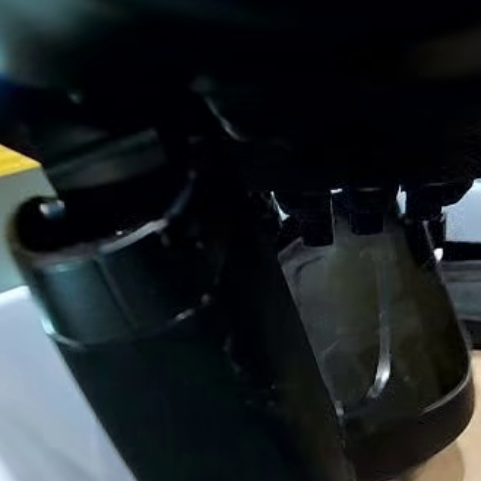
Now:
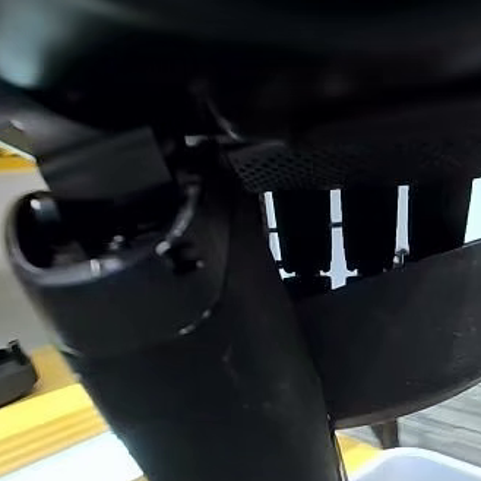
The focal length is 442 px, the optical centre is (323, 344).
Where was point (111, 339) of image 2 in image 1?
on the gripper
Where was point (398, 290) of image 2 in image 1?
moved
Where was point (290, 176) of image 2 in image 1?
on the gripper
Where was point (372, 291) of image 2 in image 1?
moved
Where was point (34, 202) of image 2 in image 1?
on the gripper
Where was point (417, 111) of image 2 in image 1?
on the gripper
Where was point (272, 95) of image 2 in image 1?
on the gripper
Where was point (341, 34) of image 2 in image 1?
on the gripper
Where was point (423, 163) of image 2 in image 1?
on the gripper
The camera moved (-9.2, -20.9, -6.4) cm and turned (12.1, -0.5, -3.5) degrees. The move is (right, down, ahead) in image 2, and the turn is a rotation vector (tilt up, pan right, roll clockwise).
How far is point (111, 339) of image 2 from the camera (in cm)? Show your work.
Same point in image 1: it moves with the camera, so can't triangulate
Estimated depth ≈ 5.5 cm
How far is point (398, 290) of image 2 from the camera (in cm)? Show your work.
Same point in image 1: it moved, so can't triangulate
Estimated depth ≈ 7.8 cm
